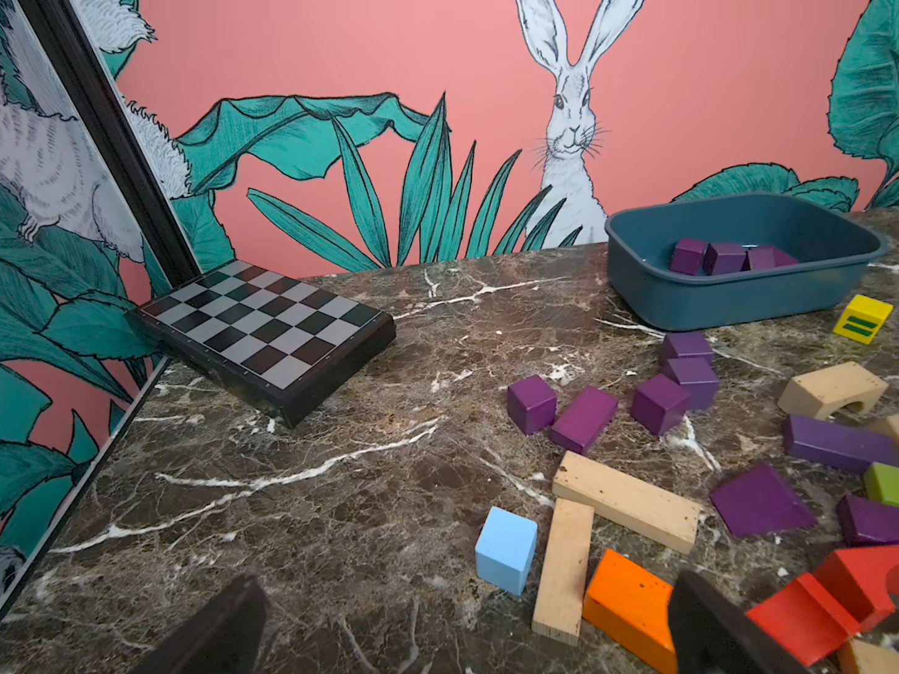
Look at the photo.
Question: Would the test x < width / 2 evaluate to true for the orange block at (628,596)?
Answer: No.

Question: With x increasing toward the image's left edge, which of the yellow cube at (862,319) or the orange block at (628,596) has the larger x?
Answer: The orange block.

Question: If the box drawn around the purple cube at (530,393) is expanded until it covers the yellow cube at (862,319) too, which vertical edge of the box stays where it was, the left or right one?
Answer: Left.

